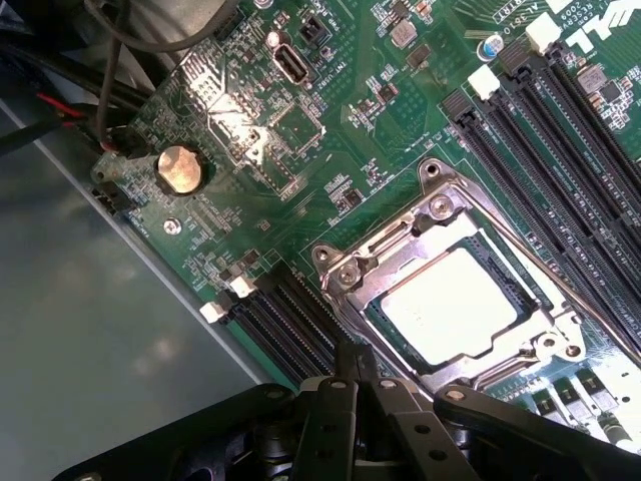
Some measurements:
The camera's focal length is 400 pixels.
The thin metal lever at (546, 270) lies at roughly 15 cm from the camera.
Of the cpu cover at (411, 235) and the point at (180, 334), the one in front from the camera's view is the cpu cover at (411, 235).
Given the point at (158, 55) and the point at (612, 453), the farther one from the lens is the point at (158, 55).
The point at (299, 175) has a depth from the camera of 16 cm.
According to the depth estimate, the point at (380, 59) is 14 cm from the camera.
